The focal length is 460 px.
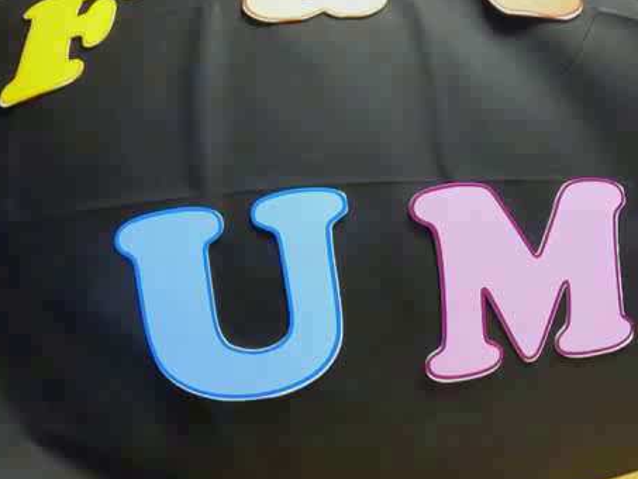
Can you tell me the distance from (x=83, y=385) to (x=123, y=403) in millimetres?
75

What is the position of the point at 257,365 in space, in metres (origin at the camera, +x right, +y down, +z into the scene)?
(-0.086, 0.191, 0.583)

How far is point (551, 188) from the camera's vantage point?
601 mm

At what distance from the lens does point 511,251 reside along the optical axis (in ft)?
1.933

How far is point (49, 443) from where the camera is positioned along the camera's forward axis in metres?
0.587

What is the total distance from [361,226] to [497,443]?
422 millimetres

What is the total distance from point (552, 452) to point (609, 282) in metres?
0.318

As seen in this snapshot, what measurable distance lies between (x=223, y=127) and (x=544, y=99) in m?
0.473

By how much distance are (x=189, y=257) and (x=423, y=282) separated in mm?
325

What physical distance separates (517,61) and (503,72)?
0.123ft

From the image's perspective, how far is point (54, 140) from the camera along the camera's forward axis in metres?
0.642

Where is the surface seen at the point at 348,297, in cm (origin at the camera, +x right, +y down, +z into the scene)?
(4.0, 8.9, 60.4)

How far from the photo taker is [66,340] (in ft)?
2.006

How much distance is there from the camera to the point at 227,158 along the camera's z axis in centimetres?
62.1

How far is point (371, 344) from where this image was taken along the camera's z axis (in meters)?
0.601

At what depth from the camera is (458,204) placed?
602mm

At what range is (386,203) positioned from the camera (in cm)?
61.3

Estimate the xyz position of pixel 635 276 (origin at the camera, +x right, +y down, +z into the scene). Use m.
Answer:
(0.493, 0.045, 0.579)
